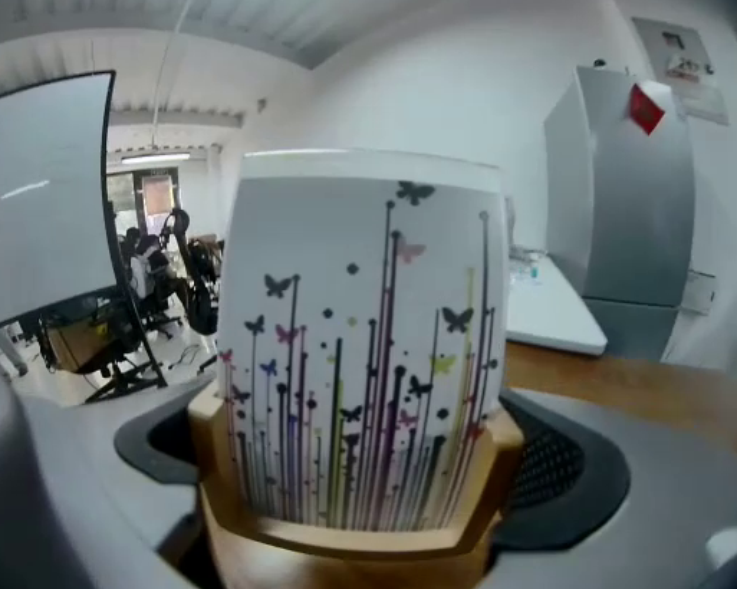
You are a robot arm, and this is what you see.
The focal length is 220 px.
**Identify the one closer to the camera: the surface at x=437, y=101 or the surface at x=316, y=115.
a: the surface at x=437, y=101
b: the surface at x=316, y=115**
a

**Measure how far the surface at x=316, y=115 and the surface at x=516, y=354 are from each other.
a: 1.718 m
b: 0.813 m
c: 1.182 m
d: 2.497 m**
d

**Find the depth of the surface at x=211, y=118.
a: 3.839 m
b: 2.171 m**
b

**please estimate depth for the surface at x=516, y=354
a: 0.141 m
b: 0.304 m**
b

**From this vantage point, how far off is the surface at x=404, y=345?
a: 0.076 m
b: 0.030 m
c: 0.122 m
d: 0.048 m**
a

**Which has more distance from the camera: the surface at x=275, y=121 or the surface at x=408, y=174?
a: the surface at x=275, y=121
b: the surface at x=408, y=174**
a

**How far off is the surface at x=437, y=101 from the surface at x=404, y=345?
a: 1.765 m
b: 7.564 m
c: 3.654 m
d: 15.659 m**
a

